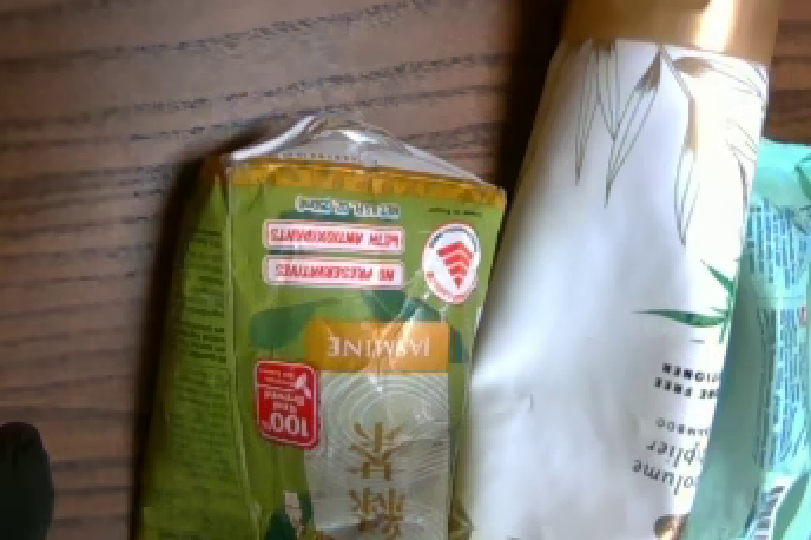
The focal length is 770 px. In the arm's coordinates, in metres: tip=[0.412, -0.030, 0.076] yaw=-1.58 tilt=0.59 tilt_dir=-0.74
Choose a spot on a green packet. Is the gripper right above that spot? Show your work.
Green packet: pixel (338, 244)
Where the gripper would land: (339, 387)
Gap right in the image ≈ 0.000 m
Gap up in the image ≈ 0.025 m
Image right, in the arm's axes = (cos(yaw), sin(yaw)) = (cos(-1.58), sin(-1.58)) = (-0.009, -1.000)
Image up, in the arm's axes = (-sin(yaw), cos(yaw)) = (1.000, -0.009)
Move = gap right × image right + gap up × image up = 0.000 × (-0.009, -1.000) + 0.025 × (1.000, -0.009) = (0.025, 0.000) m
Target = tip + move = (0.412, -0.030) + (0.025, 0.000) = (0.437, -0.030) m
Distance to move = √(0.025² + 0.000²) = 0.025 m
Lined up (within 0.02 m)? 0.025 ≥ 0.02, so no
